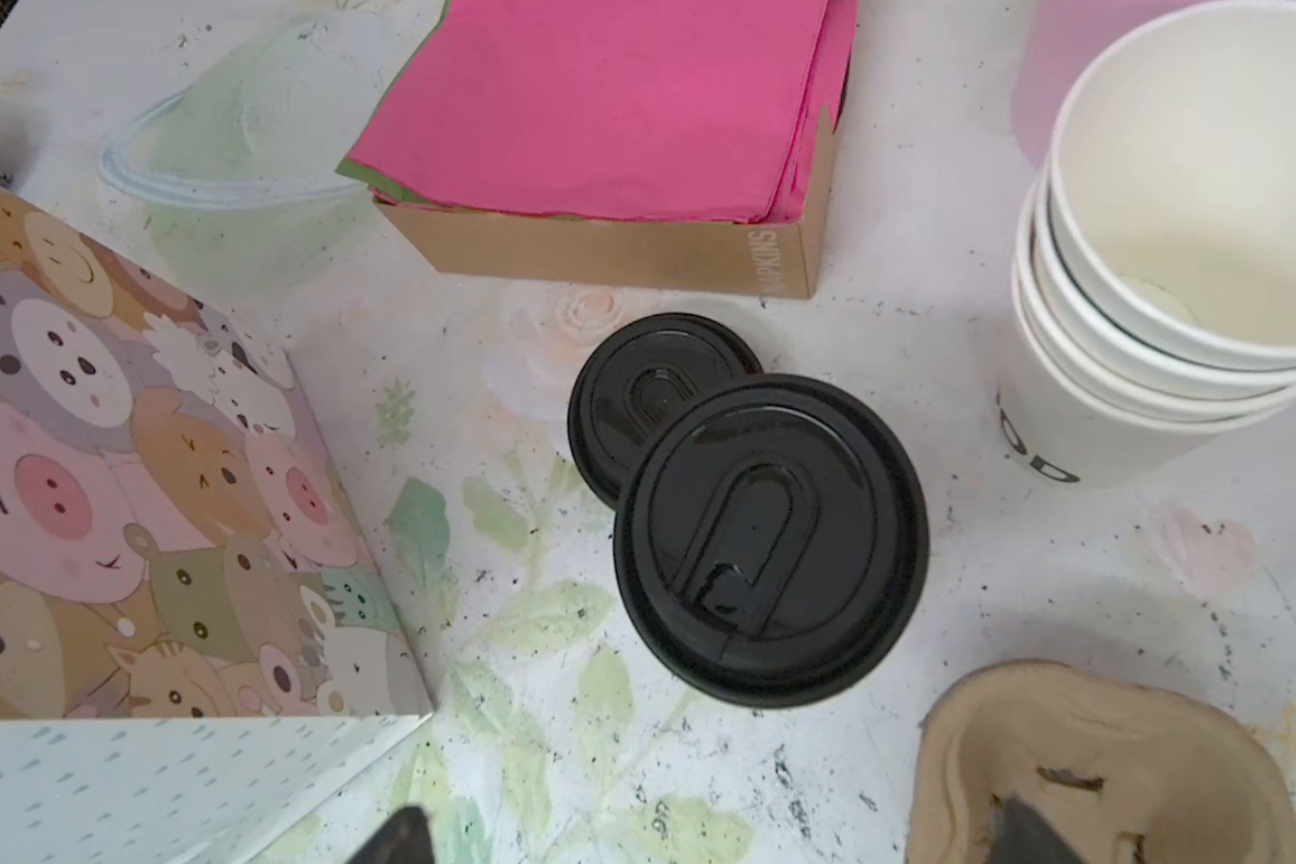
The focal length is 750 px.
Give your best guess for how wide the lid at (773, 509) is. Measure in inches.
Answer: Approx. 3.2 in.
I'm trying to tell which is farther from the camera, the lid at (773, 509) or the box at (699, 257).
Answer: The box.
